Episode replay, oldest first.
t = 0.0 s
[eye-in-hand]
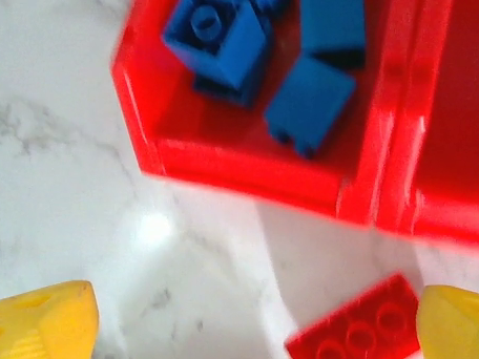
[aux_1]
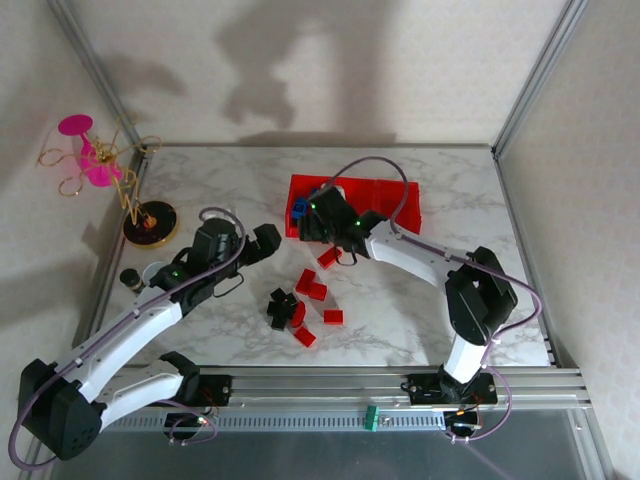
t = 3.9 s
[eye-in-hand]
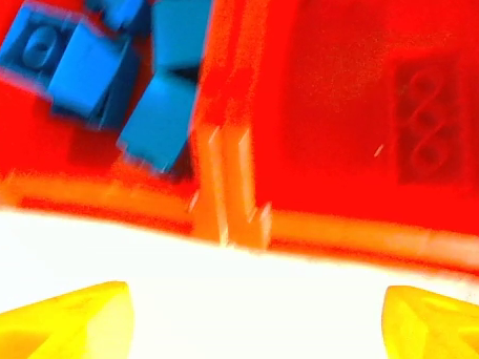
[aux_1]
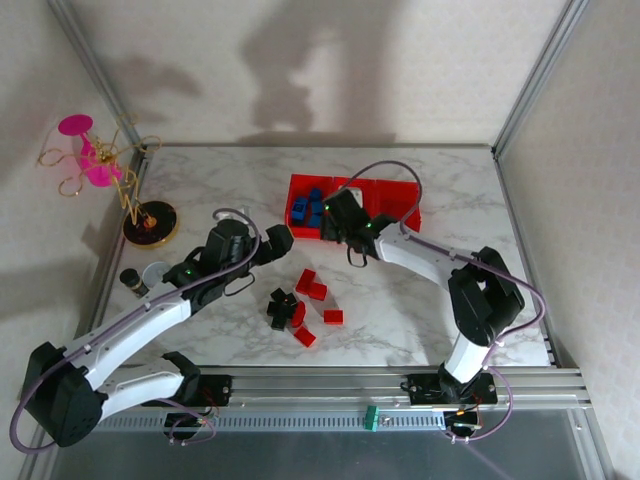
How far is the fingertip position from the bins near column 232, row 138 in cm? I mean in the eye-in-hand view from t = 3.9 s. It's 6.0 cm.
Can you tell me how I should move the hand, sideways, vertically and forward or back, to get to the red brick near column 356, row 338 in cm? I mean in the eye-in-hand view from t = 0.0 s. It needs 4.4 cm to the right, 8.4 cm down and 6.3 cm forward.
